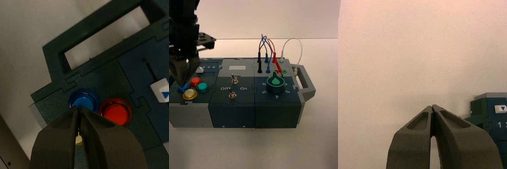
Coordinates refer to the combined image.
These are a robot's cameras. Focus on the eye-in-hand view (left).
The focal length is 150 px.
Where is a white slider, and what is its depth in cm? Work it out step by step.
Location: (163, 90)
Endpoints: (157, 81), (168, 101)
Size in the image = √((168 - 157)² + (101 - 81)²) = 23 px
Real size ≈ 2.0 cm
Depth = focal length · real size / size in the image = 150 · 2.0 / 23 = 13.0 cm
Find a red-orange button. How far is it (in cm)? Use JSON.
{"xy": [116, 110], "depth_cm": 14.7}
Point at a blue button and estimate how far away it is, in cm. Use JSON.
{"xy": [83, 100], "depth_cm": 15.1}
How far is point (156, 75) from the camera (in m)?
0.140
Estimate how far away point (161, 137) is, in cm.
15.1
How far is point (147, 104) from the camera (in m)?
0.146
